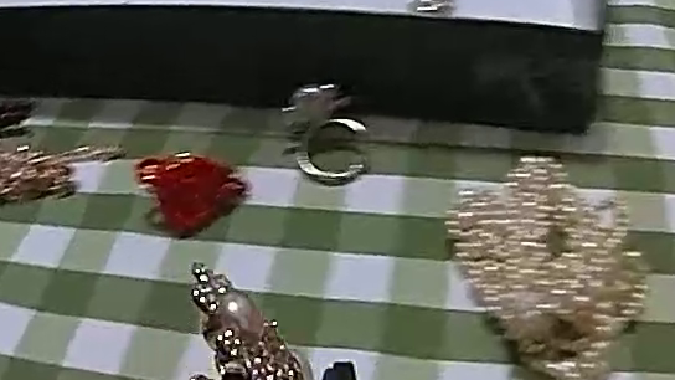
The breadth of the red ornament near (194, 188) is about 0.02 meters.
